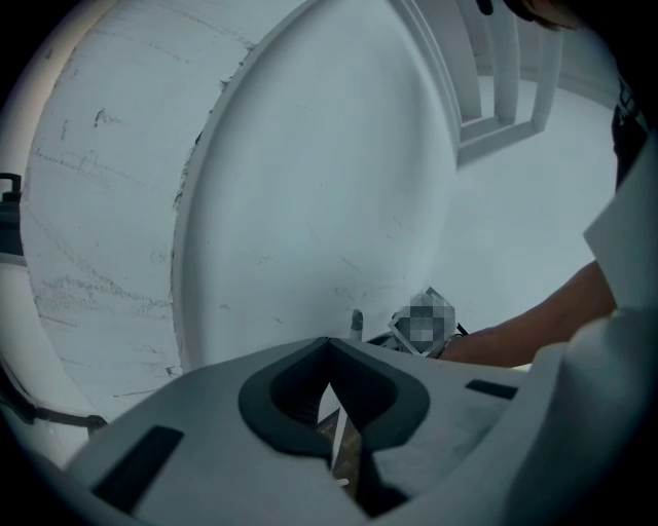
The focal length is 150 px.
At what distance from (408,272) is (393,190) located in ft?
1.072

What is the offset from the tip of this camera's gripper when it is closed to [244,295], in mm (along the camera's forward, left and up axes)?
(35, 94, 20)

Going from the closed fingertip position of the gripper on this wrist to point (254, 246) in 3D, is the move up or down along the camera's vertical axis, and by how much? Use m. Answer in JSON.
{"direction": "up", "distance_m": 0.069}

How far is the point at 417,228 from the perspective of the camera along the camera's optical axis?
0.422 metres

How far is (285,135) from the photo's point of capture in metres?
0.115

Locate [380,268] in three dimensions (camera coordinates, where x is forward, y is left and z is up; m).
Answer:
(0.334, -0.116, -0.013)

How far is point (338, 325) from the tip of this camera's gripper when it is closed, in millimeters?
200

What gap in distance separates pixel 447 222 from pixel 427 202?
0.427 metres

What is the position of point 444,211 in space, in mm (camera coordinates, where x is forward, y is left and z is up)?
(630, -561, 250)

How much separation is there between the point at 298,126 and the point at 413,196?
0.322 metres

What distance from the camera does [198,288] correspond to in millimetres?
112

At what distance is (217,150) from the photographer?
86 millimetres

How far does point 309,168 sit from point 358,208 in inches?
3.74

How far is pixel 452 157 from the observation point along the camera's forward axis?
0.536 metres

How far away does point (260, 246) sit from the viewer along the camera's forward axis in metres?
0.141

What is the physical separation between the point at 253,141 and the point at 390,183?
231 millimetres

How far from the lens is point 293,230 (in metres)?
0.160

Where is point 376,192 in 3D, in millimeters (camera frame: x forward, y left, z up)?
(233, -78, 114)

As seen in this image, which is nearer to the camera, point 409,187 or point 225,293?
point 225,293

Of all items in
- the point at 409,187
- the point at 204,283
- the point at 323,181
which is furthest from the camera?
the point at 409,187

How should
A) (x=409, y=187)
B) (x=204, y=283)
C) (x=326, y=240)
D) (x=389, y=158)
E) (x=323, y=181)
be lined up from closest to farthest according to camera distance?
(x=204, y=283) → (x=323, y=181) → (x=326, y=240) → (x=389, y=158) → (x=409, y=187)

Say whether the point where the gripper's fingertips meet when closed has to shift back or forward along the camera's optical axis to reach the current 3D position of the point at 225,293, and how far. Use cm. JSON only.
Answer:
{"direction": "forward", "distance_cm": 2.1}

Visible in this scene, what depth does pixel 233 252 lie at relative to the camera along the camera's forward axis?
12.5cm

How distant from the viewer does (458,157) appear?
24.65 inches

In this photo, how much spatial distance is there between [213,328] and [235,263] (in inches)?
2.92

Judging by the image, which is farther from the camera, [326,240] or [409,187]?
[409,187]

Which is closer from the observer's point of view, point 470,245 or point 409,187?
point 409,187
